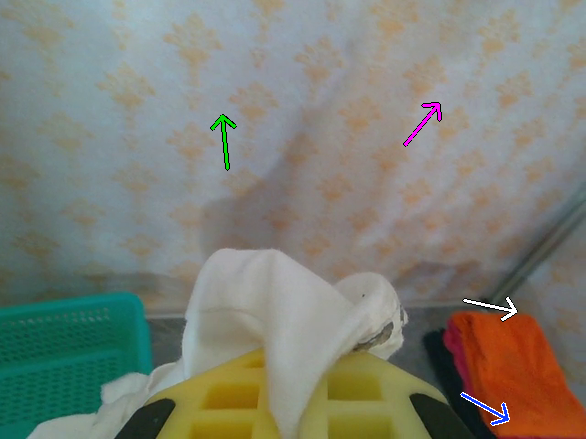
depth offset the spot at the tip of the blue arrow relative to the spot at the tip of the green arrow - 95mm.
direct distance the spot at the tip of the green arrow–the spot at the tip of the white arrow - 783mm.
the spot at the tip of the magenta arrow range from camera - 487mm.
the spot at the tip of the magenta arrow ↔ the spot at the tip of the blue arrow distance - 476mm.
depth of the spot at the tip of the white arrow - 816mm.
